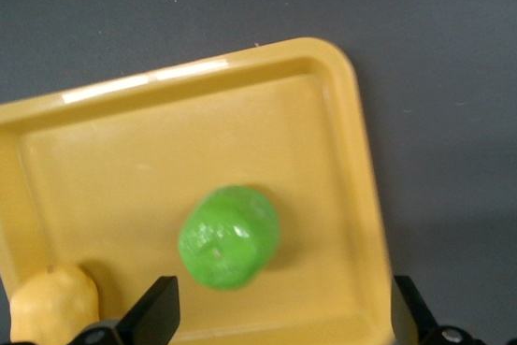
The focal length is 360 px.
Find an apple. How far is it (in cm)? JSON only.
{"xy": [229, 237], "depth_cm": 24.2}
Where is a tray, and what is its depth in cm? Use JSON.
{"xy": [364, 169], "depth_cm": 27.2}
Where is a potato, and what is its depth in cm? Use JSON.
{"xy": [51, 305], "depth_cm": 29.4}
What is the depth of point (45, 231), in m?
0.33
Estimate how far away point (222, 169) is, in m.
0.31
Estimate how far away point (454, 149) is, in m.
0.29
